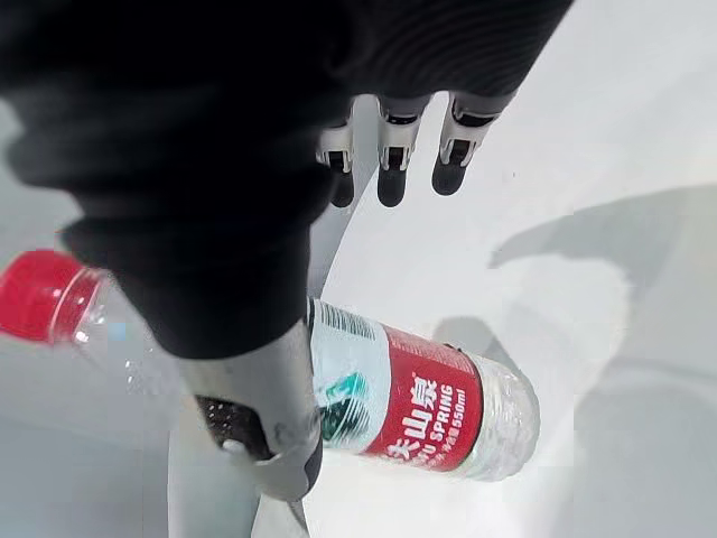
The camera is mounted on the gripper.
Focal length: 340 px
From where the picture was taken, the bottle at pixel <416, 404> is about 13.4 cm away.
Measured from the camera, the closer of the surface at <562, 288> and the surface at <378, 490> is the surface at <562, 288>.
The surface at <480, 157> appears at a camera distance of 32.0 cm.
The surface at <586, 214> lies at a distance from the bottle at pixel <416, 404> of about 14.8 cm.
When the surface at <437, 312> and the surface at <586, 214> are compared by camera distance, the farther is the surface at <437, 312>.
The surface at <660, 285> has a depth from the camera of 14.1 cm.
